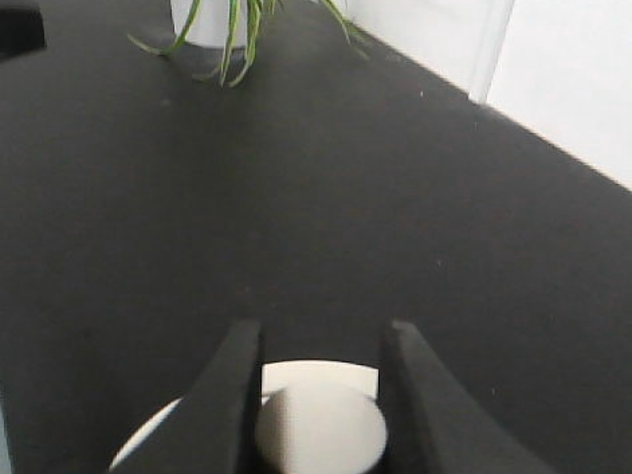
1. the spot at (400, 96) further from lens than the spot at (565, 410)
Yes.
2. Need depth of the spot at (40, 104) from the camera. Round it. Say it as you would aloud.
Eighty-three centimetres.
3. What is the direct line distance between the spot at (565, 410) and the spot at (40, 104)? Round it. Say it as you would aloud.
Sixty-nine centimetres.
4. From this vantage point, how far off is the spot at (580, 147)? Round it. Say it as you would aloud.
Eighty-nine centimetres.
